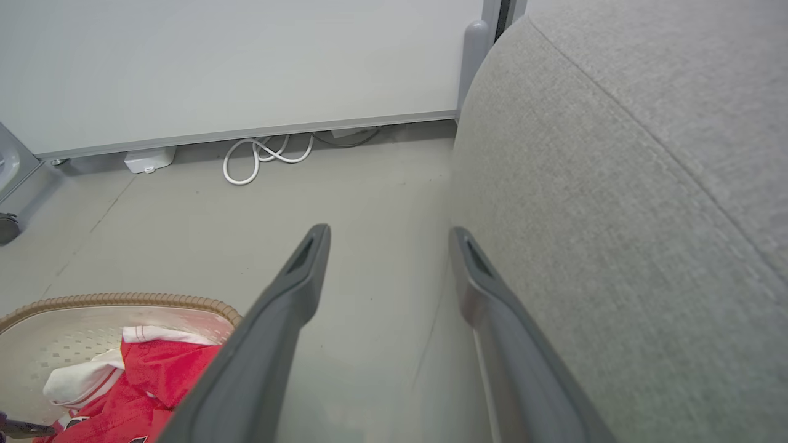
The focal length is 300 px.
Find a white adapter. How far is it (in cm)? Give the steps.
Pixel: (148, 160)
Opposite edges: (125, 163), (173, 158)
Size in the image = √((173 - 125)² + (163 - 158)²) = 48 px
Actual size ≈ 10.1 cm
Depth = focal length · actual size / size in the image = 300 · 10.1 / 48 = 63.1 cm
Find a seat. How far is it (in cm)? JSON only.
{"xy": [615, 184], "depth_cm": 12.2}
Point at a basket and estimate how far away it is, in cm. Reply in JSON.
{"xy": [123, 301], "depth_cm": 28.2}
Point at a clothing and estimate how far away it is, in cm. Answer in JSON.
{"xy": [159, 375], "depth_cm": 28.6}
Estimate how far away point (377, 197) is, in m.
0.577
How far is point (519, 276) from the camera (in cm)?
17.4
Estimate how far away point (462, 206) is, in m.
0.299
